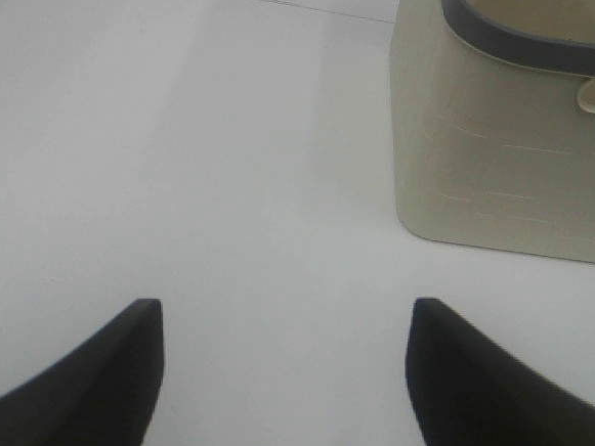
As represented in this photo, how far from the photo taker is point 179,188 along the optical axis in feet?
1.47

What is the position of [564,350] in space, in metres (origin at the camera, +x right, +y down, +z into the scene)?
(0.199, 0.095, 0.395)

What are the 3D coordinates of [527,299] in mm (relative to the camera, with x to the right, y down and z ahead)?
(184, 61, 420)

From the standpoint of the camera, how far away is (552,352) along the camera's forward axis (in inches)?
15.45

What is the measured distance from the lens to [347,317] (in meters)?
0.39

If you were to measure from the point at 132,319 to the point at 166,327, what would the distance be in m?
0.28

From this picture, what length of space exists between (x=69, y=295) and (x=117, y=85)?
23.9 centimetres

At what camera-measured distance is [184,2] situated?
62.3 centimetres

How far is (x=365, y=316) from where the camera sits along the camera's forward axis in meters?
0.39

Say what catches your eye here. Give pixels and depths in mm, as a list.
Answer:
- beige bin (501, 148): 356 mm

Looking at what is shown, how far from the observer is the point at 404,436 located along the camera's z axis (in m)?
0.34

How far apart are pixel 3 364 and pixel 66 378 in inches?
12.26

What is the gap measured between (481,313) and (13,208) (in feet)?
1.25

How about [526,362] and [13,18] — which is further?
[13,18]

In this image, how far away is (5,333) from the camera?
1.161 feet

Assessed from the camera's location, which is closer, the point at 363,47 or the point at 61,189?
the point at 61,189

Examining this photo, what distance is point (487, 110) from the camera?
333mm

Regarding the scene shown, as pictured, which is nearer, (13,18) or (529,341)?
(529,341)
